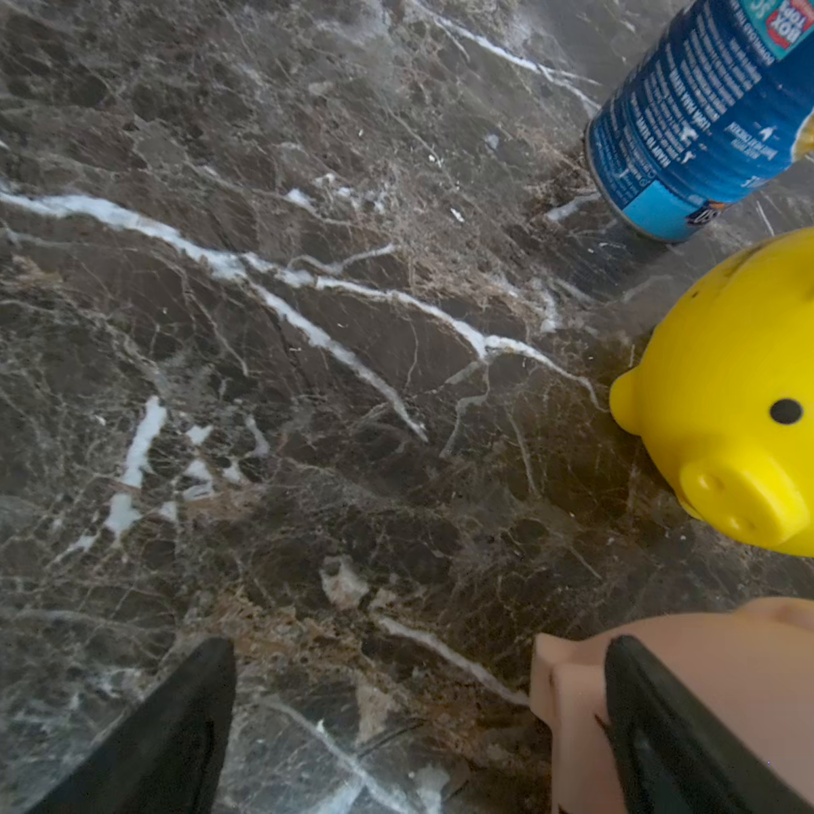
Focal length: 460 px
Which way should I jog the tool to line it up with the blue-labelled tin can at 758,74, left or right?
right

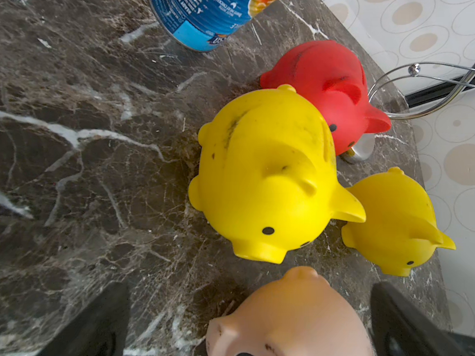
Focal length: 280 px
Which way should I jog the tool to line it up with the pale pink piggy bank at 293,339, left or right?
right

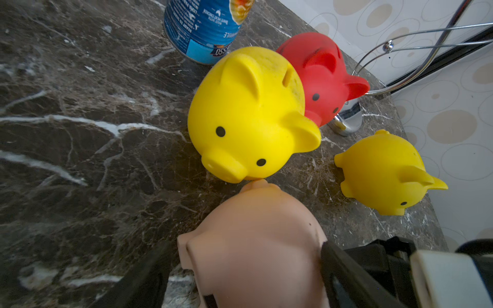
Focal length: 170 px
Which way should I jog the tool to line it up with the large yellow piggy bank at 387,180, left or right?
right

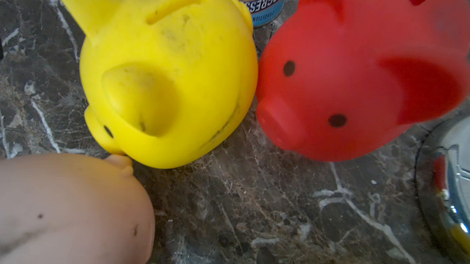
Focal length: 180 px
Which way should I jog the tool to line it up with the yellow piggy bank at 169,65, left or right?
left

